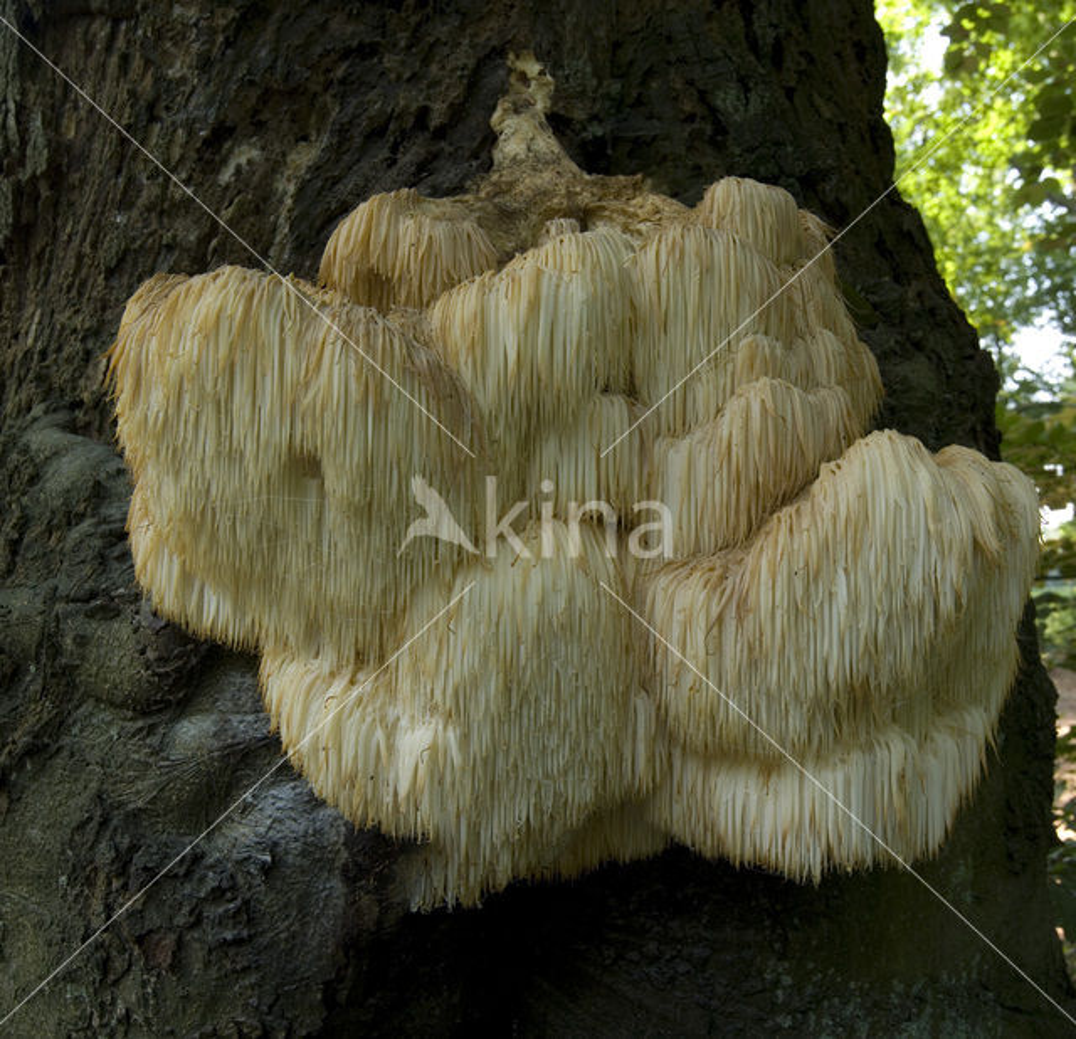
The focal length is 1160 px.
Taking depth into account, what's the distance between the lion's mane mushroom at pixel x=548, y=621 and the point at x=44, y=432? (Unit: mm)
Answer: 326 millimeters.
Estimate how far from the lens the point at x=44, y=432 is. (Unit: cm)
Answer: 62.4 centimeters.
